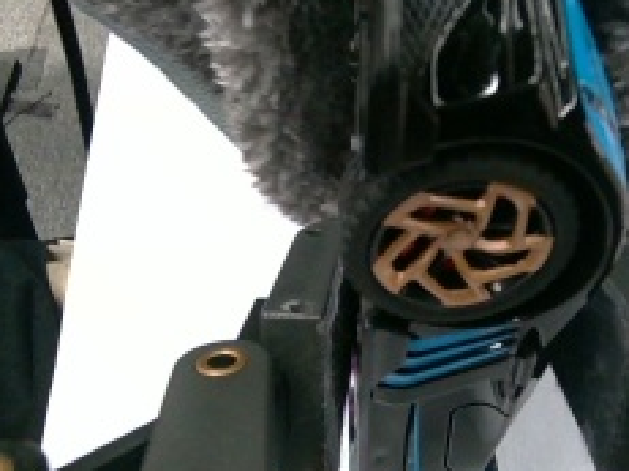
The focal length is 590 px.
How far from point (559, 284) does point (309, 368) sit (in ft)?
0.10

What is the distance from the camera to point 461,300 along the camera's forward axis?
65mm

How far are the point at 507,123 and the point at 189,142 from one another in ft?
0.66

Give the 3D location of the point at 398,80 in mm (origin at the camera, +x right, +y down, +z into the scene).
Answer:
(8, -14, 53)

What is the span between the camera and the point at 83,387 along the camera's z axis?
187 millimetres

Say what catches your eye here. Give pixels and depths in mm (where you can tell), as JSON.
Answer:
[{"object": "copper-spoked wheel", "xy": [466, 243], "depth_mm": 61}, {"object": "cloth", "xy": [265, 58]}]

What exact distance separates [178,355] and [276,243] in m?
0.05

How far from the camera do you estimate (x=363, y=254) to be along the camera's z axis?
6.3 centimetres

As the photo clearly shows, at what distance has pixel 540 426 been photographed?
6.45 inches

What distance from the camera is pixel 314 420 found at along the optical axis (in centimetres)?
7.4

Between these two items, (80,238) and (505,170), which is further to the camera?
(80,238)

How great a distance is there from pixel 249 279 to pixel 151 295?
0.03m

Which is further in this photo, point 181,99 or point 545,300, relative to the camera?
point 181,99

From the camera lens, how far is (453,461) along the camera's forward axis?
8.7 centimetres

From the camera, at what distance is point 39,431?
25.5cm

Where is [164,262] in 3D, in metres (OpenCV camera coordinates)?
(-0.050, 0.009, 0.211)

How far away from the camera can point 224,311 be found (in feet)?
0.65

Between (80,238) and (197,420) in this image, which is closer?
(197,420)
